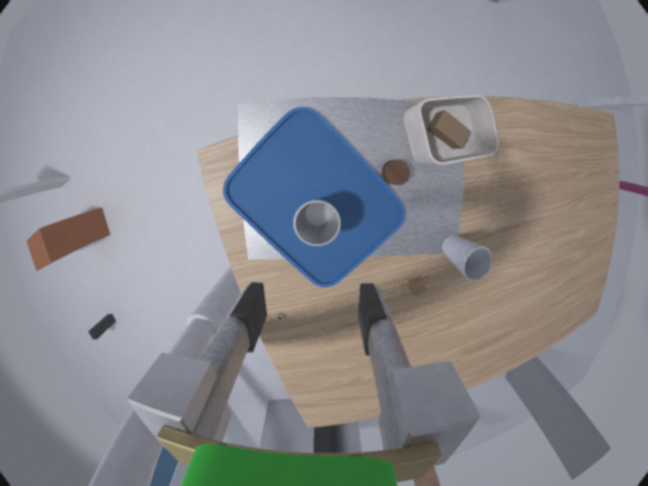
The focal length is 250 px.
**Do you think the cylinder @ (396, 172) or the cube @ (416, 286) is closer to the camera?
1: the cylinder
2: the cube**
1

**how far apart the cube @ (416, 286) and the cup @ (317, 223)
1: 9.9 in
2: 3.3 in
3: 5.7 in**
1

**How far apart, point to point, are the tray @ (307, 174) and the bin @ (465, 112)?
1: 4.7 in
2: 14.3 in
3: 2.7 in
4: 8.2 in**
2

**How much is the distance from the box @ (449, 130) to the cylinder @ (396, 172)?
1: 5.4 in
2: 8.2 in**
1

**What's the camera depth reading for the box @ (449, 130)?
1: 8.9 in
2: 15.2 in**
2

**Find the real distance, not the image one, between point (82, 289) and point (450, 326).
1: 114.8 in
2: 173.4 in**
1

